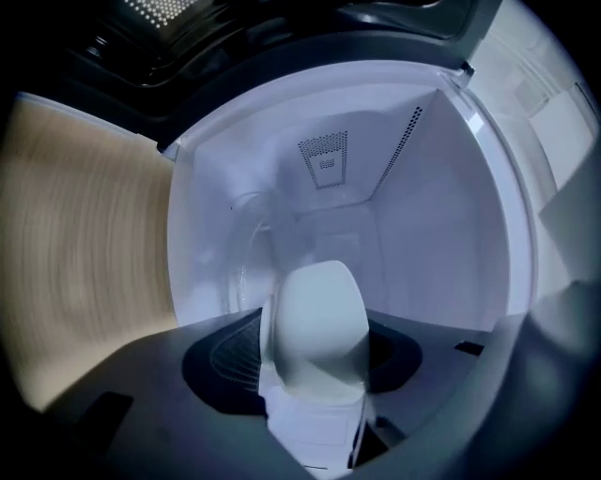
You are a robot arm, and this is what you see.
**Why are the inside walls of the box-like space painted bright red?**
They aren't red; they're pale, whitish-lavender.

**I'd like to know which is nearer the camera: the spot at pixel x=297, y=198 or the spot at x=319, y=310.**
the spot at x=319, y=310

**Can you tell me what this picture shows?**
A wrist or gripper camera looks into an open, pale box-like interior that resembles a microwave, with a rounded white piece in the foreground and a wood-look surface to the left.

**Which is at less depth: the spot at pixel x=318, y=207 or the spot at pixel x=239, y=322?**
the spot at pixel x=239, y=322

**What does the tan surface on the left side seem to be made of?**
It looks like wood or a wood-effect material with a visible grain.

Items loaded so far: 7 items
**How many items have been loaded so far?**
7 items

